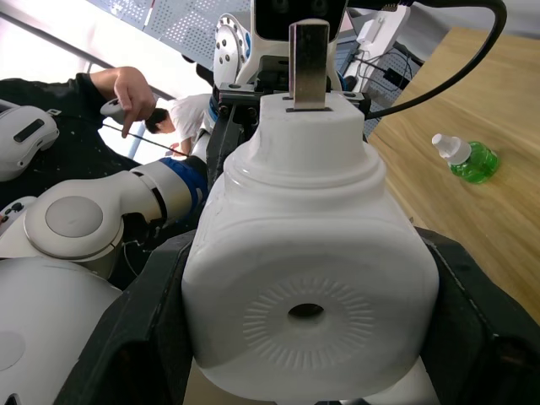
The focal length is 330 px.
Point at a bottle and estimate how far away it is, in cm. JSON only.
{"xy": [473, 162], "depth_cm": 39.2}
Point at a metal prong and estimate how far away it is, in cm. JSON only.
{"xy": [308, 44], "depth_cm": 6.9}
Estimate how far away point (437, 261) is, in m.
0.075
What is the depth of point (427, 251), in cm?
6.8
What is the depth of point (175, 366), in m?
0.068
